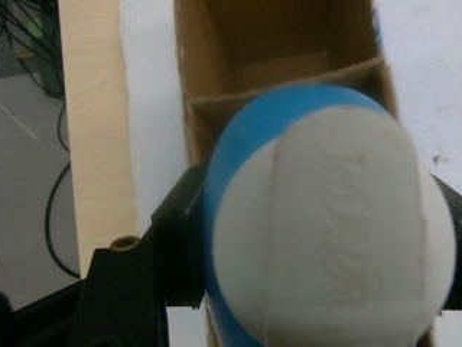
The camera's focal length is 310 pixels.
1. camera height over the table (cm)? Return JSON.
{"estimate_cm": 31.6}
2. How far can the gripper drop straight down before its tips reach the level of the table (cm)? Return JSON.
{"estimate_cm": 20.2}
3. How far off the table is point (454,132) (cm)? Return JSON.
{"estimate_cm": 0.0}
